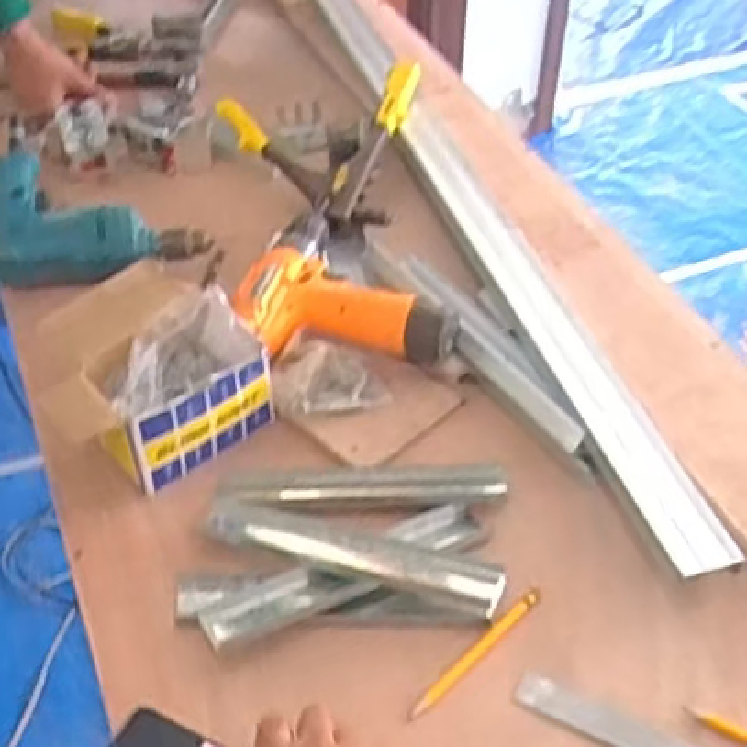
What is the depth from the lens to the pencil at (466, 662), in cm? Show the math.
Opposite edges: (538, 590), (409, 719)
Actual size parallel to the image plane ≈ 12.7 cm
Size in pixels = √((538 − 409)² + (719 − 590)²) = 182 px
Focal length ≈ 1040 px
Depth = focal length × actual size / size in pixels = 1040 × 12.7 / 182 = 72.6 cm
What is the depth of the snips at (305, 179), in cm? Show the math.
Opposite edges: (214, 113), (421, 69)
Actual size parallel to the image plane ≈ 22.1 cm
Size in pixels = √((421 − 214)² + (113 − 69)²) = 212 px
Depth = focal length × actual size / size in pixels = 1040 × 22.1 / 212 = 108.4 cm
